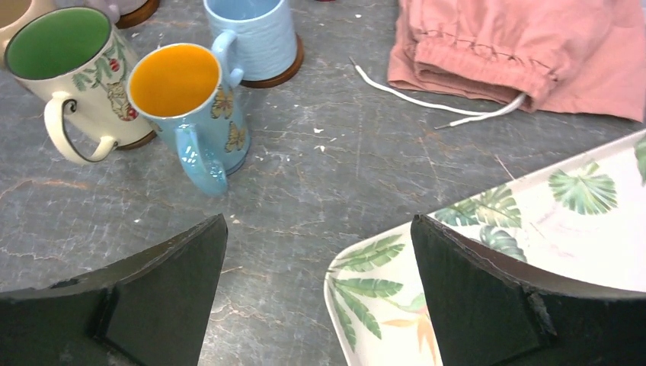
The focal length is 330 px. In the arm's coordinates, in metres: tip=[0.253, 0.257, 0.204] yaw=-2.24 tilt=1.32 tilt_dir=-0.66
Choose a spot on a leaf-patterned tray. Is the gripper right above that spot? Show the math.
Leaf-patterned tray: at (559, 217)
Spot straight below the gripper: (325, 281)
Gap right in the picture ≈ 0.244 m
Gap up in the picture ≈ 0.063 m
Picture right, in the arm's axes = (cos(yaw), sin(yaw)) = (cos(-2.24), sin(-2.24)) = (-0.620, -0.784)
Picture up, in the arm's axes = (-sin(yaw), cos(yaw)) = (0.784, -0.620)
Move = gap right × picture right + gap up × picture up = 0.244 × (-0.620, -0.784) + 0.063 × (0.784, -0.620) = (-0.102, -0.230) m
Target = tip + move = (0.253, 0.257) + (-0.102, -0.230) = (0.151, 0.027) m
Length of the move = √((-0.102)² + (-0.230)²) = 0.252 m
Lined up (within 0.02 m)? 0.252 ≥ 0.02, so no
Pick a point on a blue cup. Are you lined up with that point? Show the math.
Blue cup: at (254, 47)
Spot straight below the gripper: (325, 281)
Gap right in the picture ≈ -0.076 m
Gap up in the picture ≈ 0.246 m
Picture right, in the arm's axes = (cos(yaw), sin(yaw)) = (cos(-2.24), sin(-2.24)) = (-0.620, -0.784)
Picture up, in the arm's axes = (-sin(yaw), cos(yaw)) = (0.784, -0.620)
Move = gap right × picture right + gap up × picture up = -0.076 × (-0.620, -0.784) + 0.246 × (0.784, -0.620) = (0.240, -0.093) m
Target = tip + move = (0.253, 0.257) + (0.240, -0.093) = (0.493, 0.164) m
Length of the move = √(0.240² + (-0.093)²) = 0.257 m
Lined up (within 0.02 m)? 0.257 ≥ 0.02, so no
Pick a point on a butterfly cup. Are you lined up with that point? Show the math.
Butterfly cup: at (180, 91)
Spot straight below the gripper: (325, 281)
Gap right in the picture ≈ -0.147 m
Gap up in the picture ≈ 0.183 m
Picture right, in the arm's axes = (cos(yaw), sin(yaw)) = (cos(-2.24), sin(-2.24)) = (-0.620, -0.784)
Picture up, in the arm's axes = (-sin(yaw), cos(yaw)) = (0.784, -0.620)
Move = gap right × picture right + gap up × picture up = -0.147 × (-0.620, -0.784) + 0.183 × (0.784, -0.620) = (0.235, 0.002) m
Target = tip + move = (0.253, 0.257) + (0.235, 0.002) = (0.488, 0.259) m
Length of the move = √(0.235² + 0.002²) = 0.235 m
Lined up (within 0.02 m)? 0.235 ≥ 0.02, so no
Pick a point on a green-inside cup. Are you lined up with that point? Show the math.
Green-inside cup: at (61, 40)
Spot straight below the gripper: (325, 281)
Gap right in the picture ≈ -0.279 m
Gap up in the picture ≈ 0.240 m
Picture right, in the arm's axes = (cos(yaw), sin(yaw)) = (cos(-2.24), sin(-2.24)) = (-0.620, -0.784)
Picture up, in the arm's axes = (-sin(yaw), cos(yaw)) = (0.784, -0.620)
Move = gap right × picture right + gap up × picture up = -0.279 × (-0.620, -0.784) + 0.240 × (0.784, -0.620) = (0.361, 0.070) m
Target = tip + move = (0.253, 0.257) + (0.361, 0.070) = (0.614, 0.327) m
Length of the move = √(0.361² + 0.070²) = 0.368 m
Lined up (within 0.02 m)? 0.368 ≥ 0.02, so no
